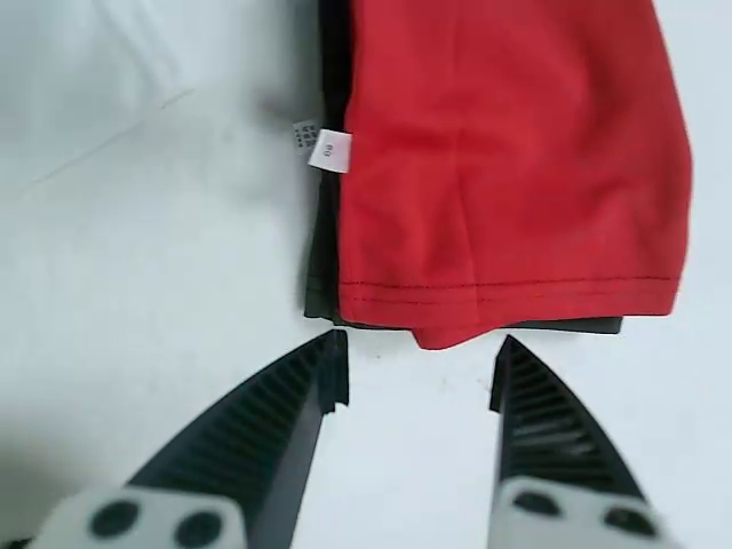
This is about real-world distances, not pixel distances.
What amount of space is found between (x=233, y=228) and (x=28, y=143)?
0.085m

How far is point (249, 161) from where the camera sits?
224 millimetres

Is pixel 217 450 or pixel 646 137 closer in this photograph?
pixel 217 450

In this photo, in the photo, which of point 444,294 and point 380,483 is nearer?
point 444,294

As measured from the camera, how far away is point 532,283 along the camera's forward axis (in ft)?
0.718

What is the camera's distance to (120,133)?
213 millimetres

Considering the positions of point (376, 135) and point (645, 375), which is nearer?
point (376, 135)

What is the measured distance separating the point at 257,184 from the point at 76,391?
117 millimetres

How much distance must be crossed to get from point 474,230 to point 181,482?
0.511ft

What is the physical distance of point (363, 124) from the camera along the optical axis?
0.190 metres

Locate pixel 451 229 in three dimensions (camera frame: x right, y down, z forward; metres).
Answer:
(0.029, -0.019, 0.209)

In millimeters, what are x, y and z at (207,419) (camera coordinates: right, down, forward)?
(-32, 27, 98)

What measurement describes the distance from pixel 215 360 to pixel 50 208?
91 millimetres

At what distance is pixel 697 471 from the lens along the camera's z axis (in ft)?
0.965

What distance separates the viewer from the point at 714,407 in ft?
0.955

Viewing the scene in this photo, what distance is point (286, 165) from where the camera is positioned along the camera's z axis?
22.7 cm

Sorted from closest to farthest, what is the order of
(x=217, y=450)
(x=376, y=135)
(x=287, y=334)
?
(x=217, y=450) < (x=376, y=135) < (x=287, y=334)

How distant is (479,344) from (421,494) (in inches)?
3.18

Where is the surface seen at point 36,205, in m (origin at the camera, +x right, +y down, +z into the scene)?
(-0.138, -0.028, 0.209)

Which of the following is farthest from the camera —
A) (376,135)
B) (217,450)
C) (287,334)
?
(287,334)

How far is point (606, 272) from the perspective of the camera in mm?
227

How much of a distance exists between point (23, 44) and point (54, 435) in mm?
160

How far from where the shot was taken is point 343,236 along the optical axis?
209 millimetres
